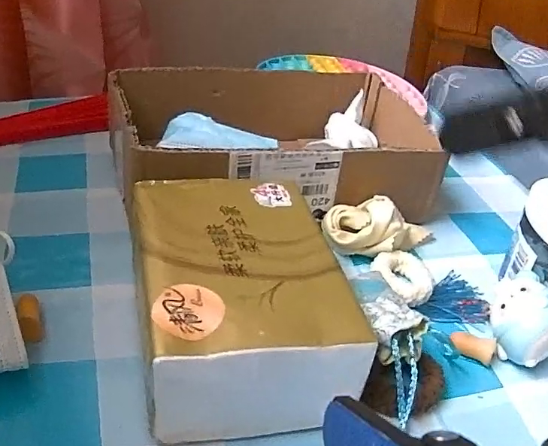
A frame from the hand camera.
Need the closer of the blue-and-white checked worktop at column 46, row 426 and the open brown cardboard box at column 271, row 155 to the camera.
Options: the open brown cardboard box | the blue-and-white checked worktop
the blue-and-white checked worktop

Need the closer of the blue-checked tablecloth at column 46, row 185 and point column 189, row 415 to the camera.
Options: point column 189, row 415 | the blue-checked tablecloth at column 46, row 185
point column 189, row 415

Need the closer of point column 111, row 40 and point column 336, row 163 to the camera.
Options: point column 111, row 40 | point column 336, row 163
point column 336, row 163

